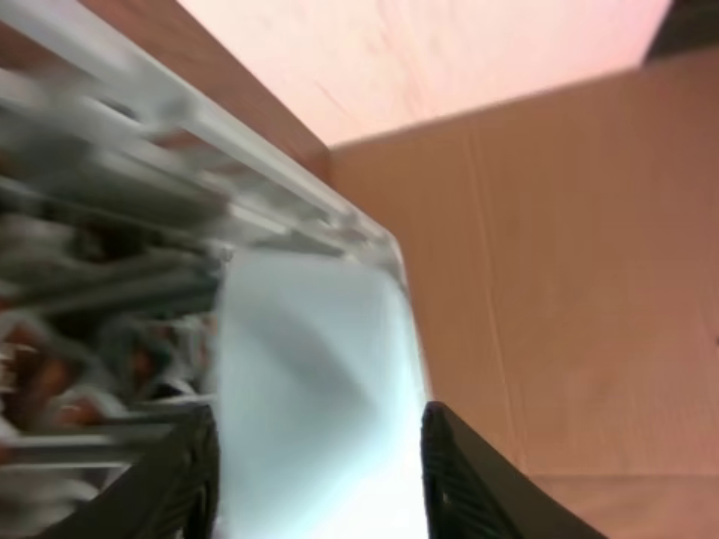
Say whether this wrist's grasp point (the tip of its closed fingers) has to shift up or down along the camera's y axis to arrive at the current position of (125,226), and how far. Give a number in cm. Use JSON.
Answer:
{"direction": "up", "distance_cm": 5.5}

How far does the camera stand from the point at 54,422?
16.7 centimetres

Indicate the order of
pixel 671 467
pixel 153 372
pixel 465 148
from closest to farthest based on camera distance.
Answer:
pixel 153 372 < pixel 671 467 < pixel 465 148

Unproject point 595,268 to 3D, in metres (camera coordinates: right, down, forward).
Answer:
(0.242, -0.001, 0.530)

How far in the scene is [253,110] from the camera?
43.1 centimetres

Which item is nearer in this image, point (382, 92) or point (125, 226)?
point (125, 226)

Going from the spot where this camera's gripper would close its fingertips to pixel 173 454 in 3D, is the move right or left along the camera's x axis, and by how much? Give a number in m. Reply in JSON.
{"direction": "left", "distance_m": 0.017}

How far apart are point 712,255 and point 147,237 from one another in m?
0.52

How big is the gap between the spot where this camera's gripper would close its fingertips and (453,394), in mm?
482

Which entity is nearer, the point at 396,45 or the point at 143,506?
the point at 143,506

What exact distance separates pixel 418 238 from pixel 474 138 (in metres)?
0.13

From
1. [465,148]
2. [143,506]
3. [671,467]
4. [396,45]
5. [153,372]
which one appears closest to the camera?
[143,506]

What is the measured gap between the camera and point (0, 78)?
0.13m

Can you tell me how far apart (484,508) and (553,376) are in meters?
0.51

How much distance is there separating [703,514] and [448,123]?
1.526 ft

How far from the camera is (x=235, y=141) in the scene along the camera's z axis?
17.8cm

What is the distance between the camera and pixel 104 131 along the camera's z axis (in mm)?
153

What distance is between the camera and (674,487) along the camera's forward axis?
492 mm

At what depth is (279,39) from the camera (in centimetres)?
39.1

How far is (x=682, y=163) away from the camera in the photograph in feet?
1.70

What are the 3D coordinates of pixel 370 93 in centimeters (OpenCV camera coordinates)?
(1.0, -17.9, 49.7)

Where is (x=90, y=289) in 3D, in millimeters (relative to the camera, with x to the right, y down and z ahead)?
(-113, 9, 192)

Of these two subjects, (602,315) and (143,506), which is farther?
(602,315)

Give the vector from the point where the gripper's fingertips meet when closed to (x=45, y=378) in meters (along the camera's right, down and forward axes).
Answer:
(-0.105, 0.006, 0.073)

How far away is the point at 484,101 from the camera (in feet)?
1.83

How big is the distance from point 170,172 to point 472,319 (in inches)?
16.78

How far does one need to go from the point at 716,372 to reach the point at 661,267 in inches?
4.25
